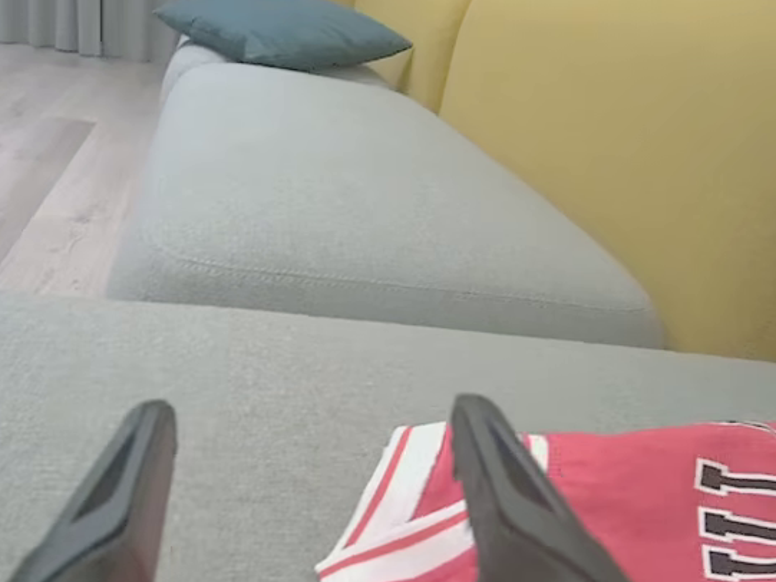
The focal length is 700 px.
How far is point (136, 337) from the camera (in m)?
0.405
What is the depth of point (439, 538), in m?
0.251
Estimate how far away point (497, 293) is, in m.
0.668
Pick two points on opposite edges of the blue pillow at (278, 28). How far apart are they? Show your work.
Physical size ≈ 65.3 cm
Edge pixels: (156, 15), (409, 43)
Size in the image = √((409 - 156)² + (43 - 15)²) = 255 px
